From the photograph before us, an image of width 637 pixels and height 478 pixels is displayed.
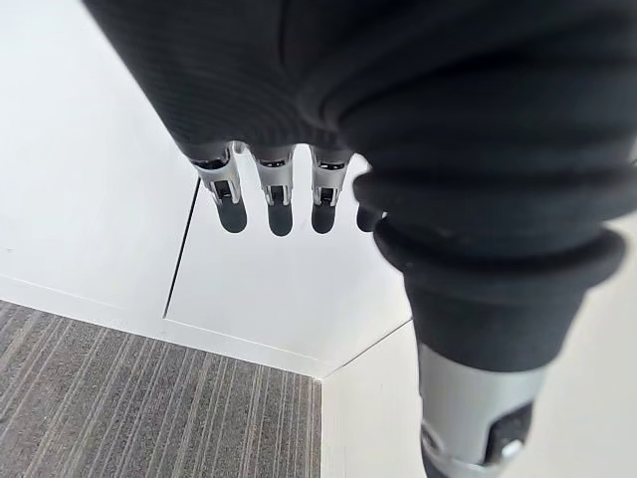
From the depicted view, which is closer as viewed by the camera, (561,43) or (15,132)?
(561,43)

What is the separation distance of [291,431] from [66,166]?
25.43 inches

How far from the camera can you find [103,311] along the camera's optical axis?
23.92 inches

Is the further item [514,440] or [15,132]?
[15,132]

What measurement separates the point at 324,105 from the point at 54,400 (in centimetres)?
73.9

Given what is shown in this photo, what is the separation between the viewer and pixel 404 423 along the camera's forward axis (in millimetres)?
475

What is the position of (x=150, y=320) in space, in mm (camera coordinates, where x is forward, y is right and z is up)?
(624, -363, -152)

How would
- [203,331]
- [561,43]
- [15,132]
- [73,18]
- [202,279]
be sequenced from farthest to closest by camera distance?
1. [203,331]
2. [202,279]
3. [15,132]
4. [73,18]
5. [561,43]

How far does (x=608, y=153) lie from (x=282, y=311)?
0.556 metres

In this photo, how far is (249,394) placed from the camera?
2.263ft

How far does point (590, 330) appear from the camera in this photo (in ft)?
0.953

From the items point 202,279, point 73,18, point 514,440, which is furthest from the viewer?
point 202,279

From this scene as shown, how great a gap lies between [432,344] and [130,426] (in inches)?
27.67

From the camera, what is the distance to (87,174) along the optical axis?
1.300 ft

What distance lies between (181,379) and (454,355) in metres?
0.727

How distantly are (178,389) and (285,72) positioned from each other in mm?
730

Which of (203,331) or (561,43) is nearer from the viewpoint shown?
(561,43)

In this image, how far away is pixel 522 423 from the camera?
0.064 meters

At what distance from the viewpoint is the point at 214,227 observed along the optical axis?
0.438 m

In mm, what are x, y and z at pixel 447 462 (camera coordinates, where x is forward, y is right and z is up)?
(70, 28, -50)

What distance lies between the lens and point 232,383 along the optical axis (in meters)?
0.689

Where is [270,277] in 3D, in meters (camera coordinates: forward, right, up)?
(0.505, -0.095, -0.052)

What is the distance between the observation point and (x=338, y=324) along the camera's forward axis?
0.584m
